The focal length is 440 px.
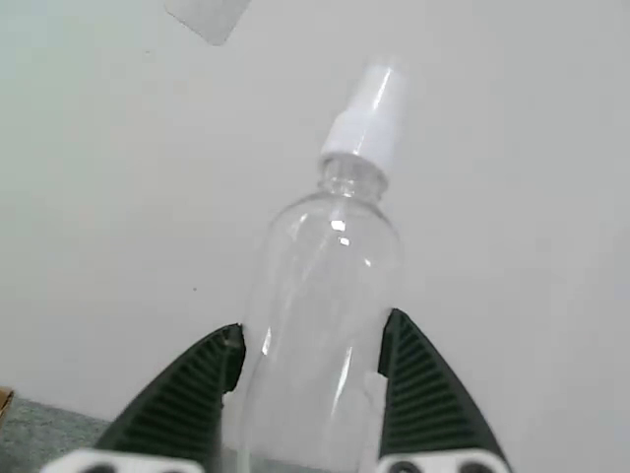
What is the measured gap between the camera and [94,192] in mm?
355

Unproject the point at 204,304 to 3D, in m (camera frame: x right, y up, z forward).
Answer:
(-0.103, -0.058, 0.383)

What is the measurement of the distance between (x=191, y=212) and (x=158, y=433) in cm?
30.7

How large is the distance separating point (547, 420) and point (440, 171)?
10.04 inches

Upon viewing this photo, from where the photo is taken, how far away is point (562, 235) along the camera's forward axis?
421 millimetres

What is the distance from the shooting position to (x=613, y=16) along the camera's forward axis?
434 mm

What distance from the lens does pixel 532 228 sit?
1.363 ft

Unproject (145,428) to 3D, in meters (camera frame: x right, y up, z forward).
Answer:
(-0.033, -0.036, 0.083)

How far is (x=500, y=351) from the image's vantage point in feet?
1.357

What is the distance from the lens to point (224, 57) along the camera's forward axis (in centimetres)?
37.8

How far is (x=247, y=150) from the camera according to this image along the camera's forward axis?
38.2cm

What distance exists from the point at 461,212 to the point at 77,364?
35.0 centimetres

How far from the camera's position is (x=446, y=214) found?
0.402 metres

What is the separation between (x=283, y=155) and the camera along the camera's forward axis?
1.267ft

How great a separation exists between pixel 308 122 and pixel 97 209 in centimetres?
18.7

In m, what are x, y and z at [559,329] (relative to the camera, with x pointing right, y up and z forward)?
(0.223, -0.087, 0.422)

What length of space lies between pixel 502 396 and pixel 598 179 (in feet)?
0.736

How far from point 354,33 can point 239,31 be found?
101 mm
